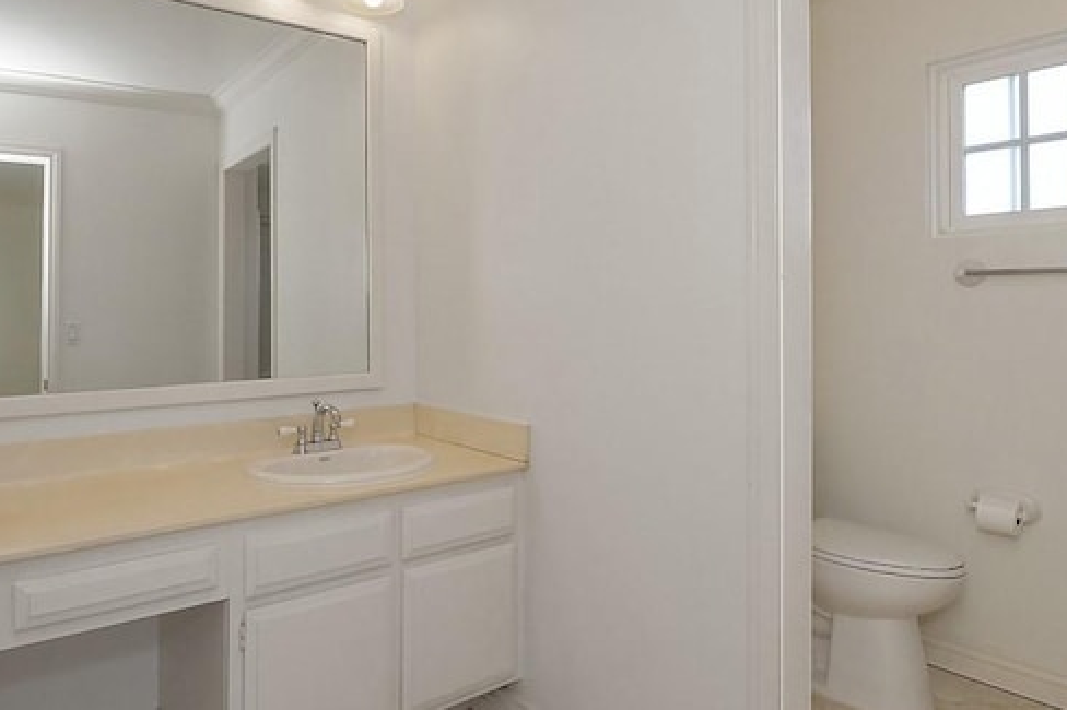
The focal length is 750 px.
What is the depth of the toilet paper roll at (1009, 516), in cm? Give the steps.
Edges: (969, 509), (1039, 518)
Actual span ≈ 21.6 cm
Span in the image = sqrt((1039 - 969)^2 + (518 - 509)^2) = 71 px
Distance from the camera = focal length * actual span / span in the image = 750 * 21.6 / 71 = 228.2 cm
